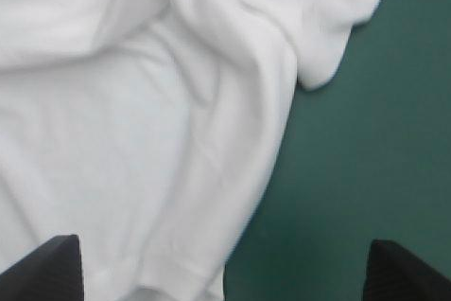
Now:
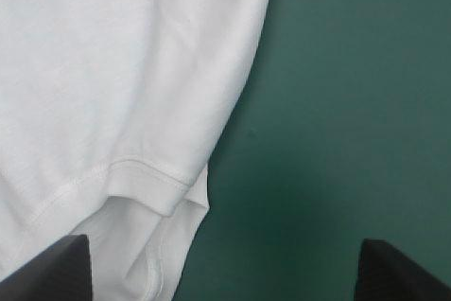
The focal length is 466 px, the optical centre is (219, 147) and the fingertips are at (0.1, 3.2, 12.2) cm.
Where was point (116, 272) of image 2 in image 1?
out of view
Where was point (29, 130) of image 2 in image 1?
[75, 224]
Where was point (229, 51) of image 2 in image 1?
[249, 175]
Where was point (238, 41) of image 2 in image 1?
[257, 167]
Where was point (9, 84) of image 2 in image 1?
[61, 186]
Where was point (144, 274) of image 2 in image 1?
out of view
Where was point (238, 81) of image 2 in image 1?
[255, 199]
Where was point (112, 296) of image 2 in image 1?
out of view
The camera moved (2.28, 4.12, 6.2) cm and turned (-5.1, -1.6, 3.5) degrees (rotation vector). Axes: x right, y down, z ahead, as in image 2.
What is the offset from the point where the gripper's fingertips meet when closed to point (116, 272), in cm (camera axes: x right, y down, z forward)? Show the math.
In image 1: out of view, so can't triangulate
Depth by eye ≈ 25.4 cm
Right of the camera = (x - centre x) · depth / focal length = (116 - 219) · 25.4 / 466 = -5.6 cm
Down from the camera = (y - centre y) · depth / focal length = (272 - 147) · 25.4 / 466 = 6.8 cm
From the fingertips = (right, down, depth) - fingertips = (-5.6, 6.8, 25.4) - (0.1, 3.2, 12.2) = (-5.7, 3.6, 13.2) cm
Between the fingers? no
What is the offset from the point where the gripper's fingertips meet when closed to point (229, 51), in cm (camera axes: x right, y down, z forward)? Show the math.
In image 1: (249, 175)
Lens distortion: small
With the camera's turn undone = (249, 175) rotated by (5.1, 1.6, -3.5) degrees = (262, 131)
Parallax in y = 131 - 51 = 80 px
Pixels from centre = 131 - 147 = -16 px
Depth = (focal length · move down - pixels from centre · move ahead) / parallax = (466 · 4.12 - (-16) · 6.2) / 80 = (1919.92 - (-99.2)) / 80 = 2019.12 / 80 = 25.2 cm
Right of the camera = (x - centre x) · depth / focal length = (229 - 219) · 25.2 / 466 = 0.5 cm
Down from the camera = (y - centre y) · depth / focal length = (51 - 147) · 25.2 / 466 = -5.2 cm
From the fingertips = (right, down, depth) - fingertips = (0.5, -5.2, 25.2) - (0.1, 3.2, 12.2) = (0.4, -8.4, 13.0) cm
Between the fingers? no
